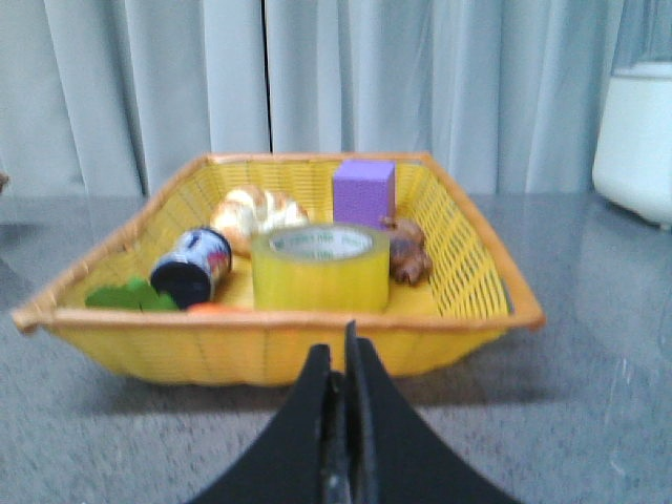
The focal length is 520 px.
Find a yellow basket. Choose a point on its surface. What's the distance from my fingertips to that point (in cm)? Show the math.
Where the fingertips would meet: pixel (345, 381), depth ≈ 11.7 cm
Yellow basket: pixel (477, 296), depth ≈ 34.7 cm
Ahead = object depth - fingertip depth = 34.7 - 11.7 = 23.0 cm
Right of the fingertips ≈ 9.4 cm
Down from the fingertips ≈ 0.6 cm
Total distance = sqrt(ahead^2 + right^2 + down^2) = sqrt(23.0^2 + 9.4^2 + 0.6^2) = 24.9 cm
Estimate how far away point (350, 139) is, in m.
0.763
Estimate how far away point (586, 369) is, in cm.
34.0
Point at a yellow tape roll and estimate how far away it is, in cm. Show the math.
Pixel: (328, 267)
Opposite edges: (252, 266), (387, 268)
Apparent size = sqrt((387 - 252)^2 + (268 - 266)^2) = 135 px
Physical size ≈ 10.2 cm
Distance = focal length * physical size / apparent size = 520 * 10.2 / 135 = 39.3 cm
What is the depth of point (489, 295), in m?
0.332
